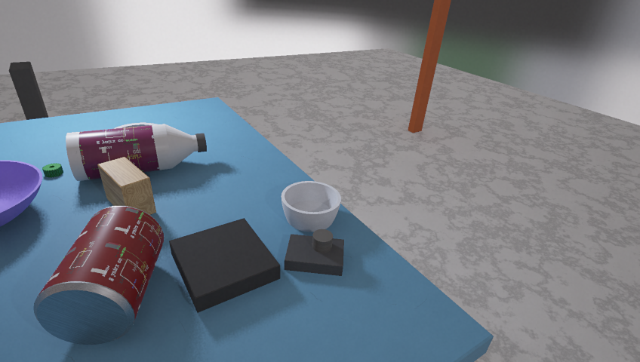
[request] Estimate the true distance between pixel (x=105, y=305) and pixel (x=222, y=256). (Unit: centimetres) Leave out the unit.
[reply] 12.1
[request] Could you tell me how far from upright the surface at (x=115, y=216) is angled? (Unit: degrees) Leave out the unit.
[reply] 87
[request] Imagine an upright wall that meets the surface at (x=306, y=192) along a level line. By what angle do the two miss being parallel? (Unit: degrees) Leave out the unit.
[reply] 12
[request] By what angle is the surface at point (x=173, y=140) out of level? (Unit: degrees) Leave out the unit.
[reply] 57
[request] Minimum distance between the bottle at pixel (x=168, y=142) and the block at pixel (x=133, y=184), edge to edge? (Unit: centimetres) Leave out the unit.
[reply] 2.2
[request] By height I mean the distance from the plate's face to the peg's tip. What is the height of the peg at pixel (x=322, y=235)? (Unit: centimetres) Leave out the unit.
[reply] 1.6
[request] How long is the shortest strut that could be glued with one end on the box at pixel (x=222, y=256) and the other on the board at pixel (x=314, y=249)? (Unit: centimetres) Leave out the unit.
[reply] 1.0
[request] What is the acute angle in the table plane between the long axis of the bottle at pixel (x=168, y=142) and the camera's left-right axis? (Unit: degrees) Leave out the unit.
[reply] 24
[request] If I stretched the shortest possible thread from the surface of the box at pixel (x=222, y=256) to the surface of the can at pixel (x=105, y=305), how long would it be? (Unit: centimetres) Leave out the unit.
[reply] 0.8
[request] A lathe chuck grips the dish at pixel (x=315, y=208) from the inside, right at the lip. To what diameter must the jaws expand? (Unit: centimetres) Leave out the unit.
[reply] 7.0
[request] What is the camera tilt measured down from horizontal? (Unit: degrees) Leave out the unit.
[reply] 31
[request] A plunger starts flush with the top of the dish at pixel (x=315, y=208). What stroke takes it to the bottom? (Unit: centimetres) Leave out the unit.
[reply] 2.6
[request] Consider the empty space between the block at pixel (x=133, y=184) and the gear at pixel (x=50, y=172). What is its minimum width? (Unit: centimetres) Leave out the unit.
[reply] 10.7
